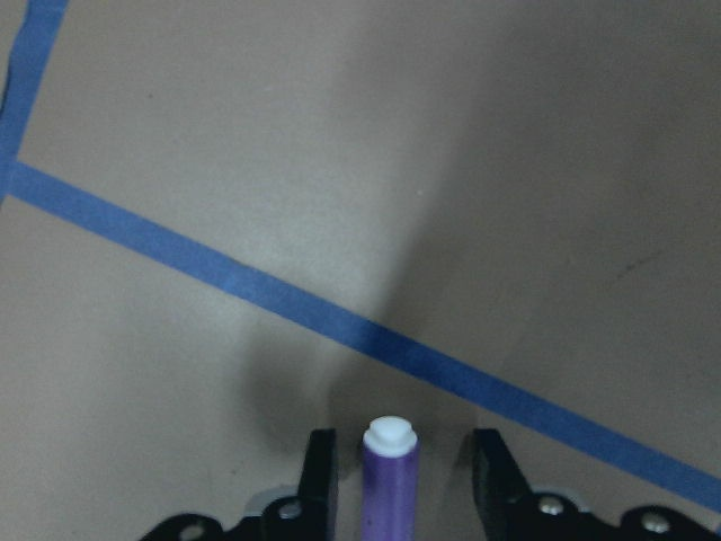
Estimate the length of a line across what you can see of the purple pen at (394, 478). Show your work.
Physical span ≈ 1.5 cm
Edge pixels: (362, 478), (416, 478)
Span in pixels = 416 - 362 = 54 px
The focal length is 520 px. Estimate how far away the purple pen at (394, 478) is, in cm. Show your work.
Distance from the camera = focal length × physical span / span in pixels = 520 × 1.5 / 54 = 14.4 cm
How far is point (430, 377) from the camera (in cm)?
15.4
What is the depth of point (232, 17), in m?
0.14
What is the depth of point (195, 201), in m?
0.14
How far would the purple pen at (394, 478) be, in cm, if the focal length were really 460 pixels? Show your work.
Distance from the camera = focal length × physical span / span in pixels = 460 × 1.5 / 54 = 12.8 cm
